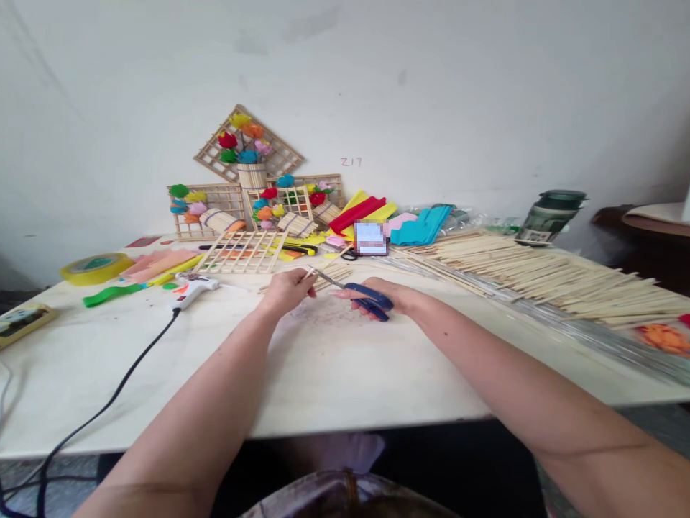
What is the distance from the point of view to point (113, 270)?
464 mm

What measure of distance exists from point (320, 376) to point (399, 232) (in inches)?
19.70

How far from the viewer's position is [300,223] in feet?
2.07

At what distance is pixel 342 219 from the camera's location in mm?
631

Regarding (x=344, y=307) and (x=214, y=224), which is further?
(x=214, y=224)

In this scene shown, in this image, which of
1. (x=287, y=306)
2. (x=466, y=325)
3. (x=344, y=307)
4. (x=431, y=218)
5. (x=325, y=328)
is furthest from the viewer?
(x=431, y=218)

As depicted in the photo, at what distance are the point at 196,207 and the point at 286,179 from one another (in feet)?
0.91

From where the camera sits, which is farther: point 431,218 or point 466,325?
point 431,218

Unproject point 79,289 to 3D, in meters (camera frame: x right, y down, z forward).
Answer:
(-0.568, 0.087, 0.426)

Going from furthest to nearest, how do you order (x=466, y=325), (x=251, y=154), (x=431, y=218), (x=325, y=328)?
1. (x=431, y=218)
2. (x=251, y=154)
3. (x=325, y=328)
4. (x=466, y=325)

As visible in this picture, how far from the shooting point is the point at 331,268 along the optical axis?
516mm

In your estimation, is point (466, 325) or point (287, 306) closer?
point (466, 325)

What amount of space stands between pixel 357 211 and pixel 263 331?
1.691 feet

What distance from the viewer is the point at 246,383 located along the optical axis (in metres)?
0.22

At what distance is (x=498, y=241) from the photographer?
59.4cm

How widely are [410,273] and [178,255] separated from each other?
0.58 meters

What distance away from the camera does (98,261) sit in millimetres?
498

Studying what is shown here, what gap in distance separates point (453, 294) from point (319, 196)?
484mm

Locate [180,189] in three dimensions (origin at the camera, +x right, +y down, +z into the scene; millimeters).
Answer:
(-466, -260, 589)

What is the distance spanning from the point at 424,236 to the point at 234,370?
54.6 centimetres

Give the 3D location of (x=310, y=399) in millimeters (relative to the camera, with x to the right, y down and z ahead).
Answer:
(-39, 207, 250)

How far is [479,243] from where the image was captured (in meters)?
0.58

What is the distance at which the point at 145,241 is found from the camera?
2.216ft
